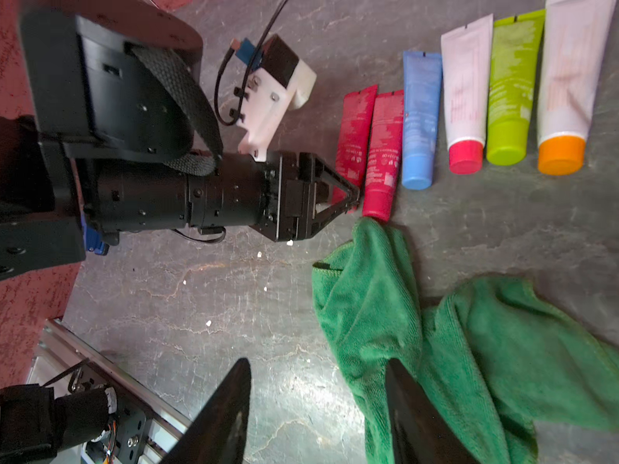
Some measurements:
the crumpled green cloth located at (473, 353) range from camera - 8 inches
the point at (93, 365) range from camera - 18 inches
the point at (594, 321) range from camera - 7 inches
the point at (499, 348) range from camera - 8 inches
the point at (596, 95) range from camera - 9 inches
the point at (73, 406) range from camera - 14 inches
